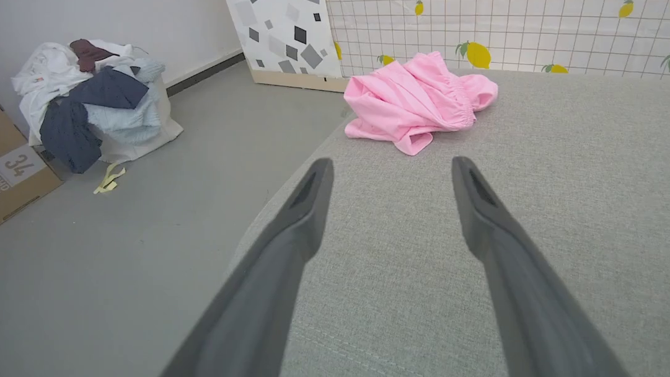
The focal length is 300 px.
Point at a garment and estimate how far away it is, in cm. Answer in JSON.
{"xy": [409, 101], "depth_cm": 38.0}
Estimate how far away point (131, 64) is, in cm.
105.4
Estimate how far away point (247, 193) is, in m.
0.95
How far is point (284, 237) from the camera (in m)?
0.07
